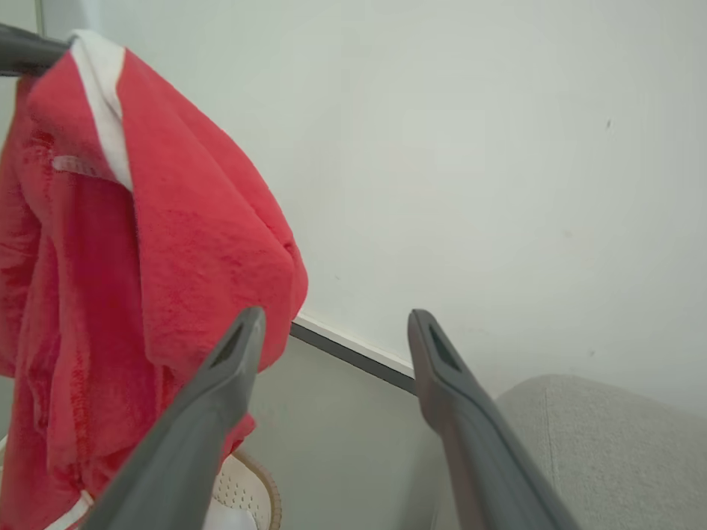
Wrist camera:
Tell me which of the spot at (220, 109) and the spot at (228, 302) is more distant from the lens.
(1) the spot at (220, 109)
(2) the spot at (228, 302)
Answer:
(1)
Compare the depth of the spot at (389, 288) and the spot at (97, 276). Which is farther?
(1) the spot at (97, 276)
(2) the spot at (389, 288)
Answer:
(2)
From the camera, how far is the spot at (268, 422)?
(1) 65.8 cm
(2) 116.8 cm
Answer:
(1)
